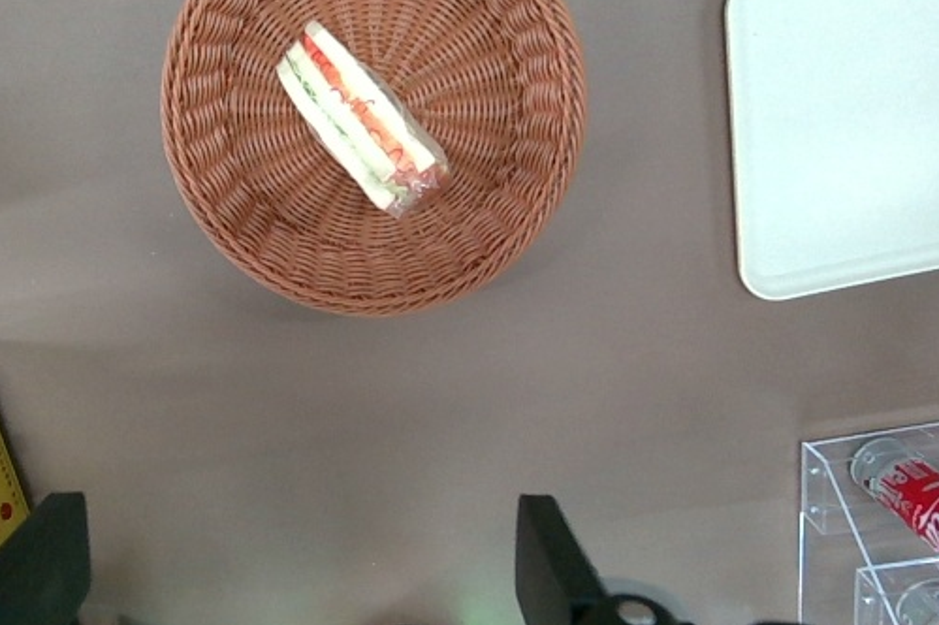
1. Figure out the distance from the fingertips to the sandwich. (Unit: mm) A rough figure will do.
335 mm
2. Figure out the distance from the fingertips to the round reddish-brown woven basket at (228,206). (Unit: mm) A rough figure will do.
405 mm
